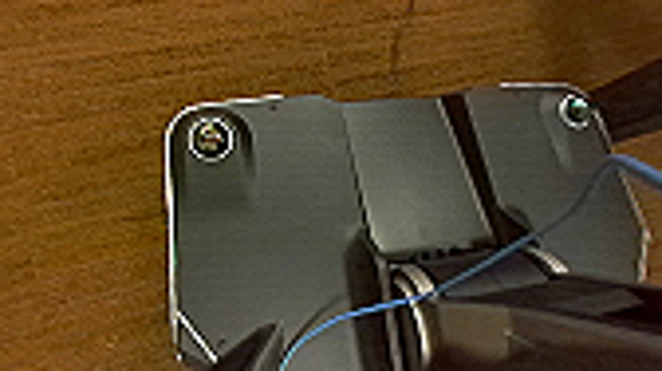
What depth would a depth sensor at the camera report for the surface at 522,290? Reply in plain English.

The distance between the lens and the surface at 522,290 is 13 inches.

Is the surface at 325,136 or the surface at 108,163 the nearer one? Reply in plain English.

Comparing how far the surface at 325,136 and the surface at 108,163 are from the camera, the nearer is the surface at 325,136.

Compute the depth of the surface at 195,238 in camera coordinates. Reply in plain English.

The surface at 195,238 lies at roughly 16 inches from the camera.

